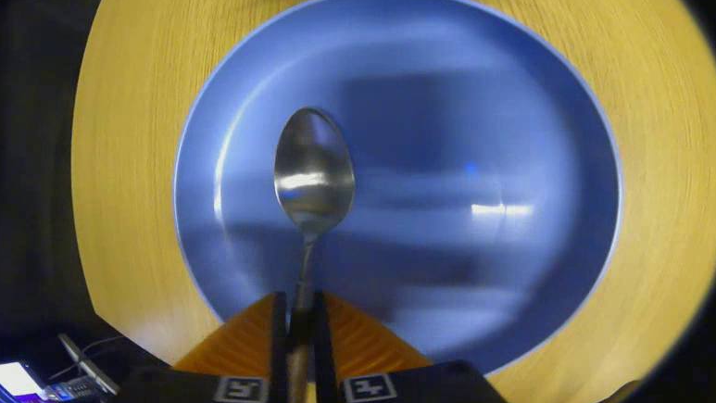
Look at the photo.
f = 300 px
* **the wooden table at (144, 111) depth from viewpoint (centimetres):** 19.6
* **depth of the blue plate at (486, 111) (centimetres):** 11.8
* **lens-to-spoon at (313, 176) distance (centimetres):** 14.0
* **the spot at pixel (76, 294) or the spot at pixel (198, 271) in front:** spot at pixel (198, 271)
